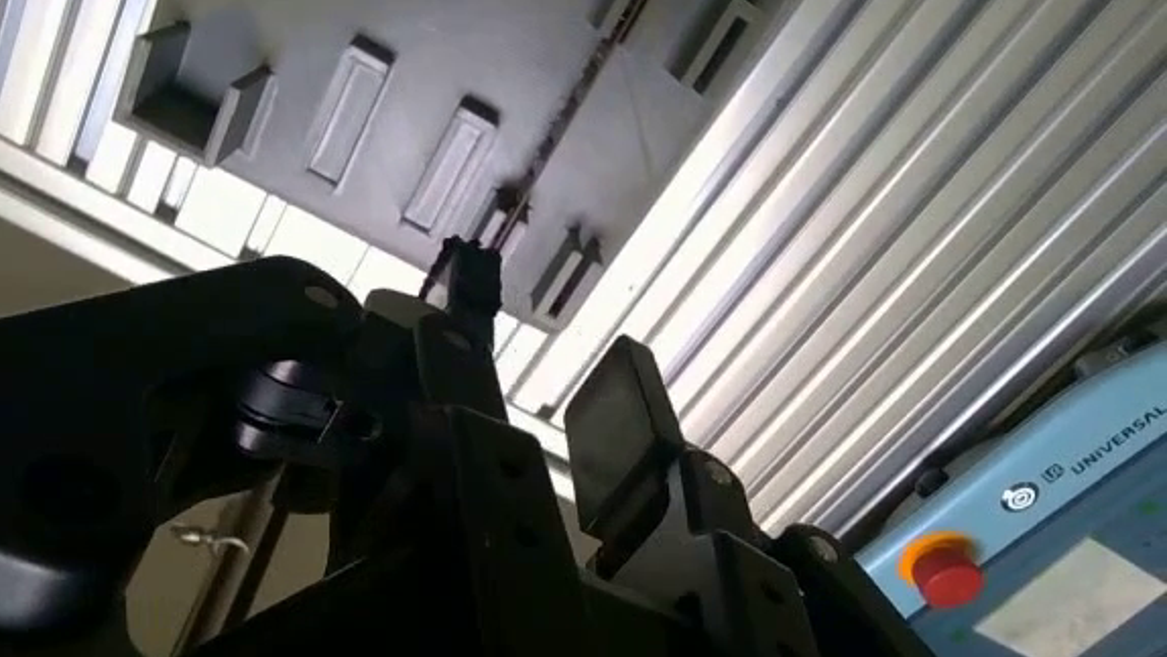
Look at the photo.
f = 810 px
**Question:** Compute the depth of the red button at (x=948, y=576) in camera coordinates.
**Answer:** Maybe 37.7 cm.

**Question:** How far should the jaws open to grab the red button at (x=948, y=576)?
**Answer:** Maybe 2.8 cm.

